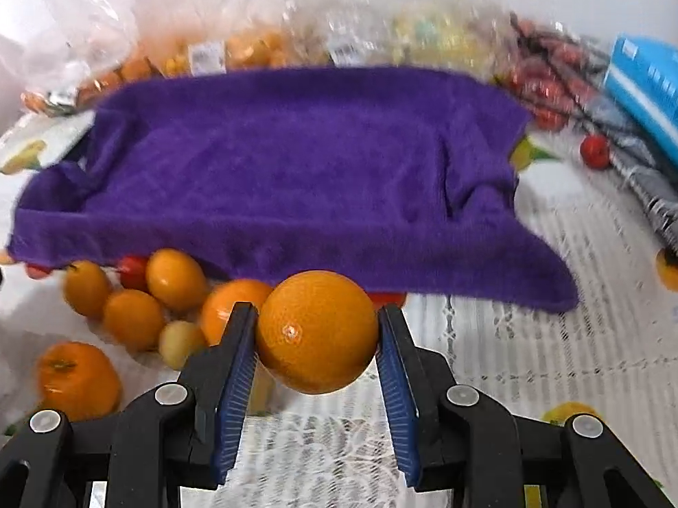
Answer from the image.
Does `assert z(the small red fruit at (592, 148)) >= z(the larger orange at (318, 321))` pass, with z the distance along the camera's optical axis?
yes
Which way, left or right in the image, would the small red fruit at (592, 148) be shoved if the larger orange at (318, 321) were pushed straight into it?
right
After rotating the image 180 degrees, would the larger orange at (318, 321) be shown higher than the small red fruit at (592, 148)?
yes
